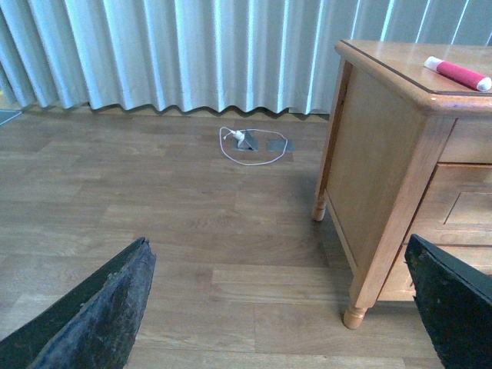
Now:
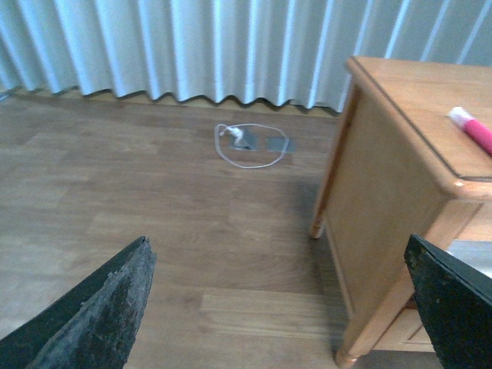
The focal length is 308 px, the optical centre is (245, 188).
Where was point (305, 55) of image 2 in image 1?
[300, 64]
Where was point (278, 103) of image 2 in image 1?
[277, 110]
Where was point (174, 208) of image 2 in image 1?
[182, 199]
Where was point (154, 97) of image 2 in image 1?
[159, 109]
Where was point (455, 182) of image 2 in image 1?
[430, 97]
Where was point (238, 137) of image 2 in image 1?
[241, 140]
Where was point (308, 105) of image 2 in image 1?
[305, 111]
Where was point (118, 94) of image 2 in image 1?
[126, 108]
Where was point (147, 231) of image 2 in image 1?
[157, 218]
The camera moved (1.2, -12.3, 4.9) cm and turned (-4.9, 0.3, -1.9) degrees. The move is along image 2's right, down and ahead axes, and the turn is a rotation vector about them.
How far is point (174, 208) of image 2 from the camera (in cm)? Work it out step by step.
Same point in image 1: (182, 199)
Lens distortion: small
With the camera's turn undone = (182, 199) rotated by (4.9, -0.3, 1.9) degrees = (180, 171)
Disparity in y = 171 - 208 = -37 px
Pixels from centre = 171 - 188 = -17 px
Depth = (focal length * move down - pixels from centre * move ahead) / disparity = (308 * (-12.3) - (-17) * 4.9) / (-37) = (-3788.4 - (-83.3)) / (-37) = -3705.1 / (-37) = 100.1 cm
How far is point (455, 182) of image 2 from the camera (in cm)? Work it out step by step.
Same point in image 1: (430, 97)
Lens distortion: small
With the camera's turn undone = (430, 97) rotated by (4.9, -0.3, 1.9) degrees = (437, 74)
Disparity in y = 74 - 182 = -108 px
Pixels from centre = 74 - 188 = -114 px
Depth = (focal length * move down - pixels from centre * move ahead) / disparity = (308 * (-12.3) - (-114) * 4.9) / (-108) = (-3788.4 - (-558.6)) / (-108) = -3229.8 / (-108) = 29.9 cm
